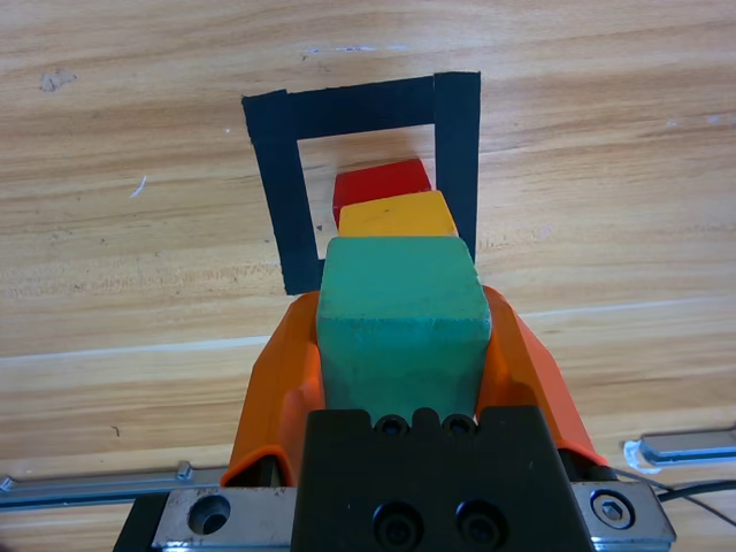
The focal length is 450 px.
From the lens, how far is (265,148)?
0.679ft

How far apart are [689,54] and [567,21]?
5.5 cm

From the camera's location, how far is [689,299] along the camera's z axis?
0.831 feet

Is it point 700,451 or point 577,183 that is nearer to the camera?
point 577,183

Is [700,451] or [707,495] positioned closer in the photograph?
[700,451]

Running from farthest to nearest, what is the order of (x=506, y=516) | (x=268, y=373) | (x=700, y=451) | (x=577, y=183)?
(x=700, y=451) → (x=577, y=183) → (x=268, y=373) → (x=506, y=516)

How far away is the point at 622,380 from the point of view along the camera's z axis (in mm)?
286

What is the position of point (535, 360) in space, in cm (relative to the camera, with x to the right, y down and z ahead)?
(3.8, 1.8, 10.1)

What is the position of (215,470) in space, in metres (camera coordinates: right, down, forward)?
(-0.110, 0.140, 0.328)

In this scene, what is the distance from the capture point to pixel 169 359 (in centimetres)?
27.3

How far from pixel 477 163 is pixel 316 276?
100 millimetres

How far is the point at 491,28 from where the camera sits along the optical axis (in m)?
0.182

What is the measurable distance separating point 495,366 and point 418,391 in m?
0.022

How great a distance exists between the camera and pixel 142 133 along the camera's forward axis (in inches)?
7.98

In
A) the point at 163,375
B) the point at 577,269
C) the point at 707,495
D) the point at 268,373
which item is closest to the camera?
the point at 268,373

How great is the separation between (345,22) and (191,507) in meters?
0.178

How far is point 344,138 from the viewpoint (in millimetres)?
205

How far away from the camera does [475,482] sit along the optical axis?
6.7 centimetres

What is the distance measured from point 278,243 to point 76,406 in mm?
188

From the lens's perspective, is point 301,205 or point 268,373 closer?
point 268,373

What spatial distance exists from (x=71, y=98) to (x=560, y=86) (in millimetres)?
212

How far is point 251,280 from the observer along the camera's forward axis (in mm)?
244

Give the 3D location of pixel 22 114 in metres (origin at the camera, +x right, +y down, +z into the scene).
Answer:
(-0.152, -0.073, 0.198)
